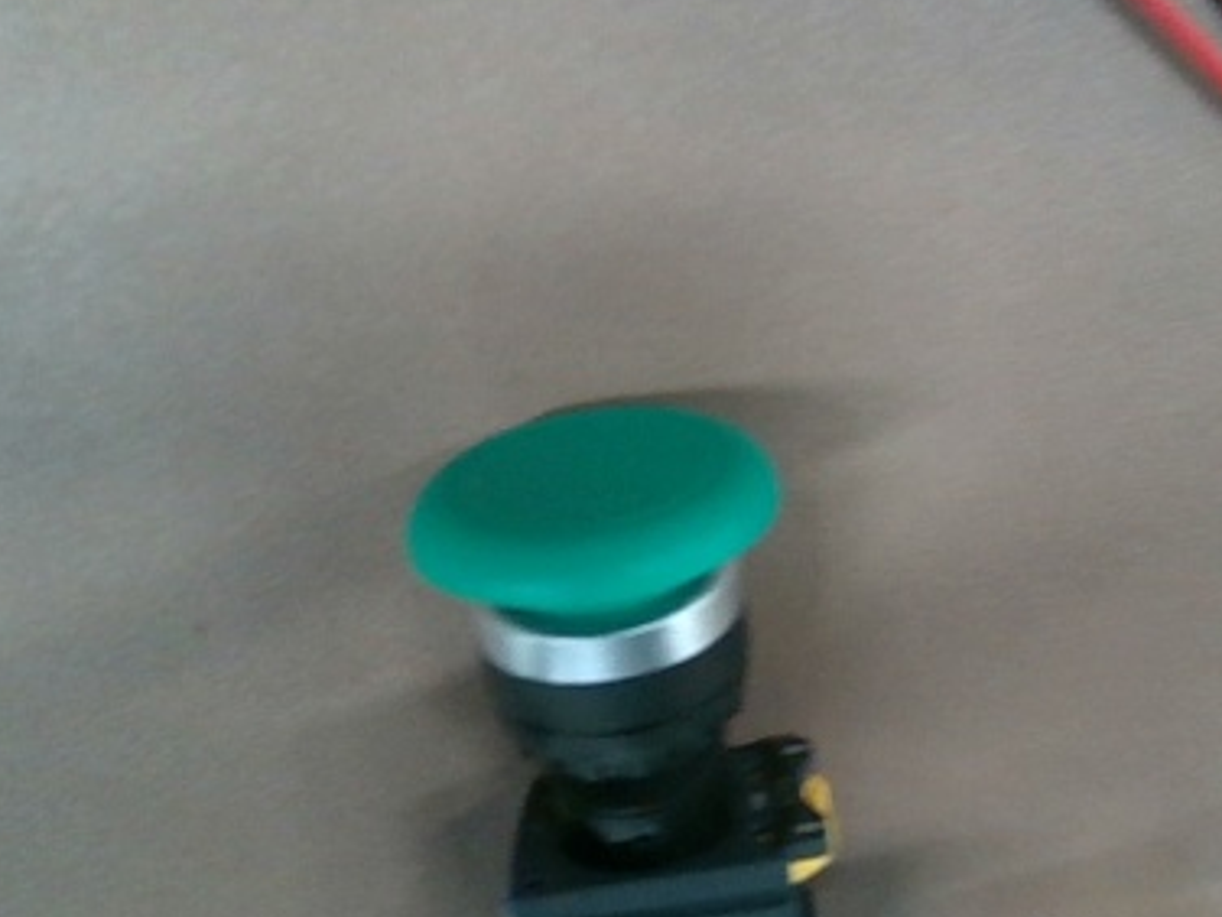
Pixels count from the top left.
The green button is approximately 3.8 cm in width.
